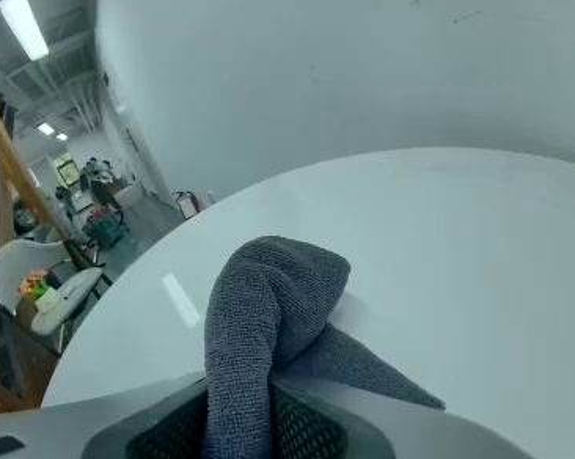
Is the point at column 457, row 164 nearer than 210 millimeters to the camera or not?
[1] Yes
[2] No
2
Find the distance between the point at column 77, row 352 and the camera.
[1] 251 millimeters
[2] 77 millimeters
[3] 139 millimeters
3
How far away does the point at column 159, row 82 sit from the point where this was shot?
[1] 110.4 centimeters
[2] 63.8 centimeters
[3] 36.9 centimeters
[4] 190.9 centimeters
1
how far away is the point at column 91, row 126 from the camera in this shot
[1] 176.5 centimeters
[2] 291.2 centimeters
2
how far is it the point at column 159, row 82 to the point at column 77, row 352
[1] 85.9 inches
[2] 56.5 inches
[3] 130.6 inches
2
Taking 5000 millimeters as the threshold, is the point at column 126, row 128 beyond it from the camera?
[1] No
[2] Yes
1
